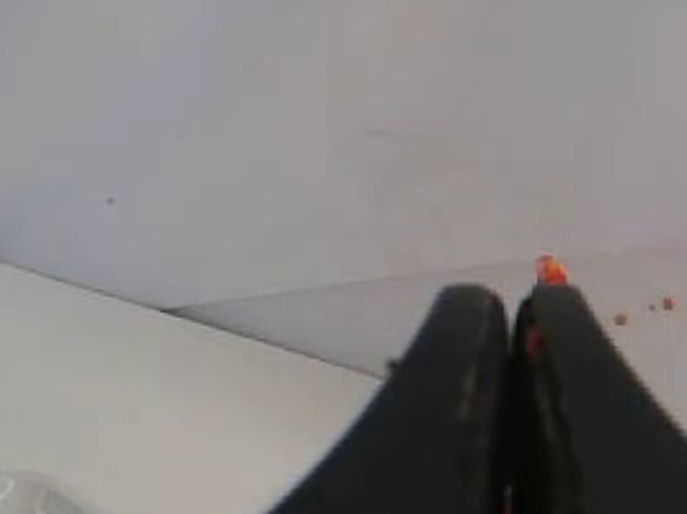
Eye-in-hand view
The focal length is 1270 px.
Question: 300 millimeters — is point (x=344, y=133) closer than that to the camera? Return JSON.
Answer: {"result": false}

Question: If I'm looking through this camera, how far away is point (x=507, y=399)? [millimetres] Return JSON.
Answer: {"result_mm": 100}

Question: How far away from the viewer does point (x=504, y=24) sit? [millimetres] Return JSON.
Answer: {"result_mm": 653}

